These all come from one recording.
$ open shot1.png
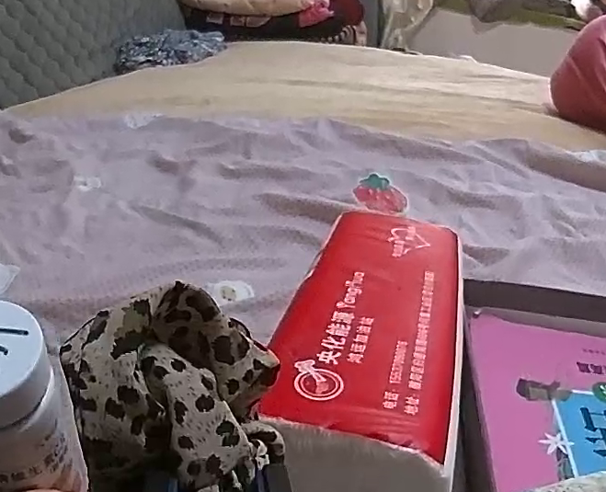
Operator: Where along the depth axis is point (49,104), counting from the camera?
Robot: About 96.7 cm.
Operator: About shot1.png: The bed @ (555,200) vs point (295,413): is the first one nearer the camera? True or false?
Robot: false
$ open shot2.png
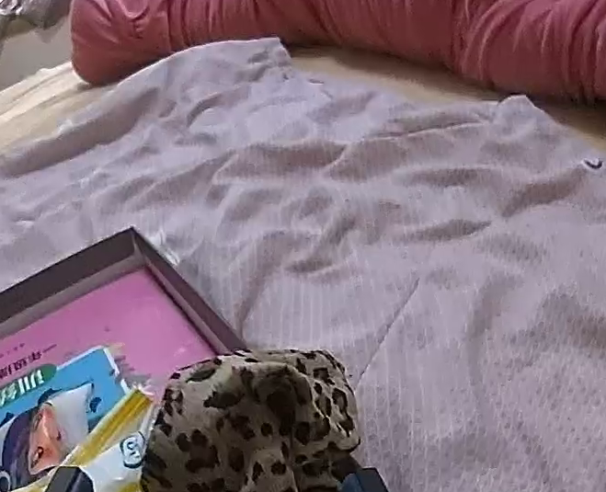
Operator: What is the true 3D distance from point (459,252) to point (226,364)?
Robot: About 19.5 cm apart.
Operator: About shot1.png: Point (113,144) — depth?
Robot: Approximately 66.9 cm.
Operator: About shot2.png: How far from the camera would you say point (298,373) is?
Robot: Looks like 13.4 cm.
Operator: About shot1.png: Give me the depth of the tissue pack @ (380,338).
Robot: 20.5 cm or so.
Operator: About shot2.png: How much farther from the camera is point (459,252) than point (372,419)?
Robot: Point (459,252) is farther by 8.5 cm.
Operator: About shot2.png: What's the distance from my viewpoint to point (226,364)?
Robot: Close to 13.0 cm.
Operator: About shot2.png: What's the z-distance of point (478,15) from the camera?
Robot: Close to 48.5 cm.
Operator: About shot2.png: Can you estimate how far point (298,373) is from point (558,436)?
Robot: It's about 12.0 cm.
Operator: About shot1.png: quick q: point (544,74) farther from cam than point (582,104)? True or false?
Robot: true
